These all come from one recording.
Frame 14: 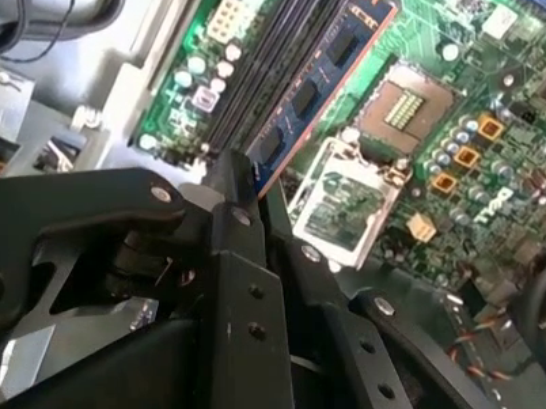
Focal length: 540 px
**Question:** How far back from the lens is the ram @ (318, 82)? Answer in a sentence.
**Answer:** By my estimate, the ram @ (318, 82) is 14.1 centimeters from the camera.

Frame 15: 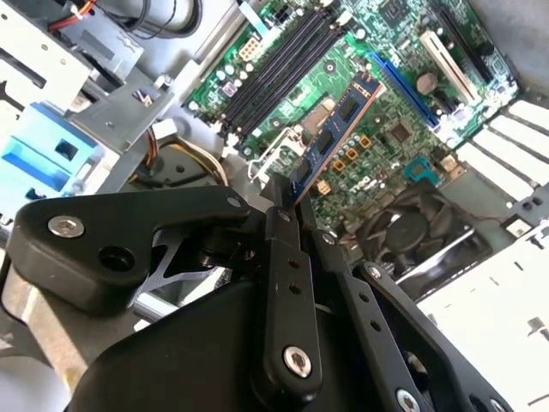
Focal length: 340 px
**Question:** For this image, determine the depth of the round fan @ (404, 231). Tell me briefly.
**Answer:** The round fan @ (404, 231) is at a depth of 31.2 centimeters.

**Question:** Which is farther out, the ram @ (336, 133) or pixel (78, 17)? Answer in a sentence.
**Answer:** Of the ram @ (336, 133) and pixel (78, 17), the one with the larger depth is pixel (78, 17).

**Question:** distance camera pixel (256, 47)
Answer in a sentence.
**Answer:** The distance between the camera and pixel (256, 47) comes out to 30.5 centimeters.

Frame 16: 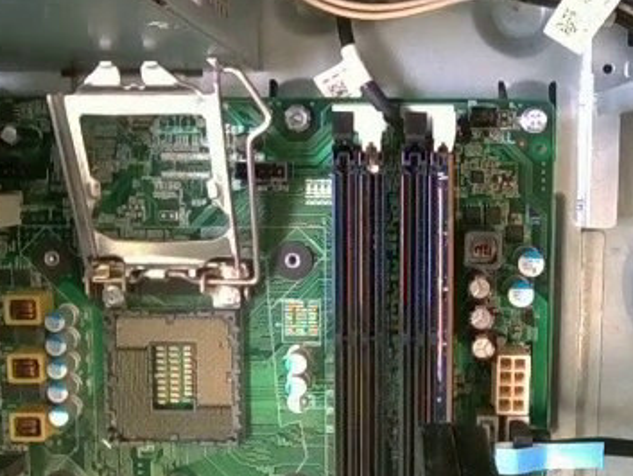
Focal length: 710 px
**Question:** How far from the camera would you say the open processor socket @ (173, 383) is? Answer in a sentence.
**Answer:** The z-distance from the camera to the open processor socket @ (173, 383) is 23.0 centimeters.

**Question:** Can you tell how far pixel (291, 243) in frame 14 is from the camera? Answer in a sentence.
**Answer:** Relative to the camera, pixel (291, 243) in frame 14 sits at a depth of 12.7 centimeters.

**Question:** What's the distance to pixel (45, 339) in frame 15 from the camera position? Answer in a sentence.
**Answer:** Relative to the camera, pixel (45, 339) in frame 15 sits at a depth of 6.5 centimeters.

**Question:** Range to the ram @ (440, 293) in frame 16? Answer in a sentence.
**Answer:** By my estimate, the ram @ (440, 293) in frame 16 is 20.8 centimeters from the camera.

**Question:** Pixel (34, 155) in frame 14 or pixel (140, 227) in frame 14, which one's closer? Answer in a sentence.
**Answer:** Of pixel (140, 227) in frame 14 and pixel (34, 155) in frame 14, the lower depth value goes to pixel (140, 227) in frame 14.

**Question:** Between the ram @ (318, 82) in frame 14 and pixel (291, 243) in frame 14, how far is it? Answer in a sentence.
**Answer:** From pixel (291, 243) in frame 14 to the ram @ (318, 82) in frame 14 it is 4.4 centimeters.

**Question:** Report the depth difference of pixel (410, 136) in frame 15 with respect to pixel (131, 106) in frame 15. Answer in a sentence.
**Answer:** Relative to pixel (131, 106) in frame 15, pixel (410, 136) in frame 15 is further back by 10.2 centimeters.

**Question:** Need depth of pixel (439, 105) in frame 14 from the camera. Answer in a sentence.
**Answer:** Measured from the camera, pixel (439, 105) in frame 14 is 28.7 centimeters away.

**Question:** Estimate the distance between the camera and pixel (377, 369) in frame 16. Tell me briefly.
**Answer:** The depth of pixel (377, 369) in frame 16 is 21.8 centimeters.

